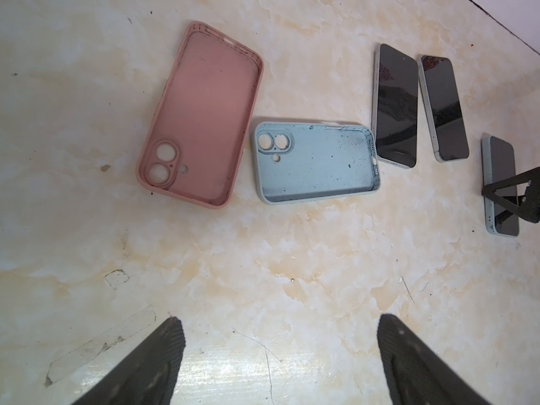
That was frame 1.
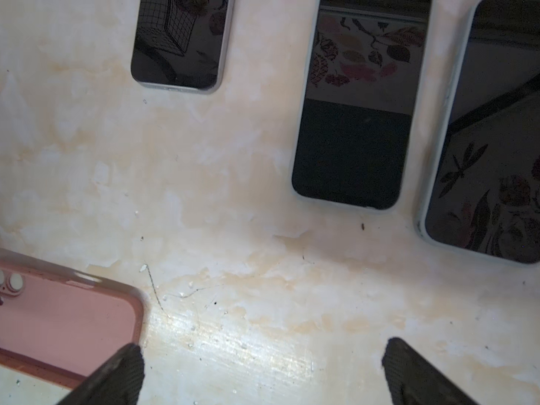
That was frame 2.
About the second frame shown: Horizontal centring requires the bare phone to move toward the right.
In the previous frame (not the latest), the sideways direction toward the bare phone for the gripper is right.
